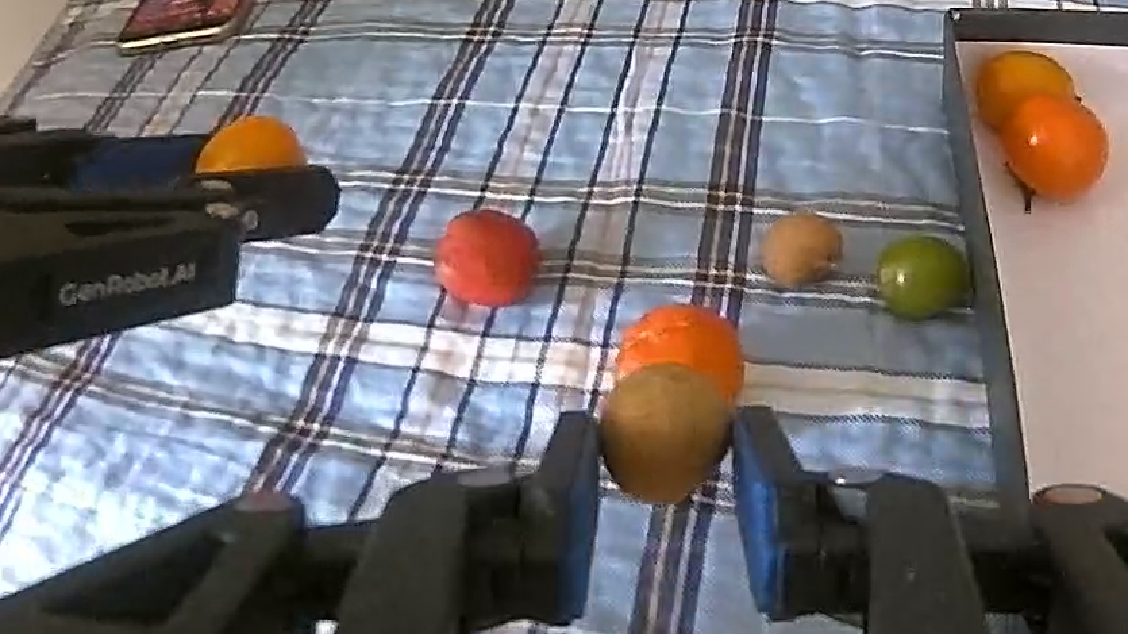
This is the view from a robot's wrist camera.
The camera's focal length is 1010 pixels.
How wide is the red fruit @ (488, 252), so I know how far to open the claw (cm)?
That'd be about 3.3 cm.
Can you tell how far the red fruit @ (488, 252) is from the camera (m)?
It's roughly 0.324 m from the lens.
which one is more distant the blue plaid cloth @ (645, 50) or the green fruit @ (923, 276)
It would be the blue plaid cloth.
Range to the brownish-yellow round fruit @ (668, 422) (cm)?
Looks like 13.4 cm.
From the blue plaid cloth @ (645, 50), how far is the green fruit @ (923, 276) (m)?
Somewhere around 0.182 m.
